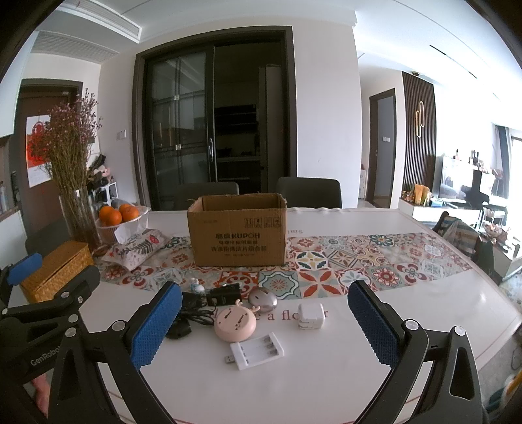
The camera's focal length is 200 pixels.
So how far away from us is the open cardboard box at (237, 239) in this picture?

45.9 centimeters

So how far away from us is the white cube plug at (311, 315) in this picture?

30.8 centimeters

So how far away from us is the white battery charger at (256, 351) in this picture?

27.4 centimeters

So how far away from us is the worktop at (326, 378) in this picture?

21.9 centimeters

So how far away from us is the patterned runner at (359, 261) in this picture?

50.3 centimeters

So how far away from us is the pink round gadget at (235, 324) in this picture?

29.2 centimeters

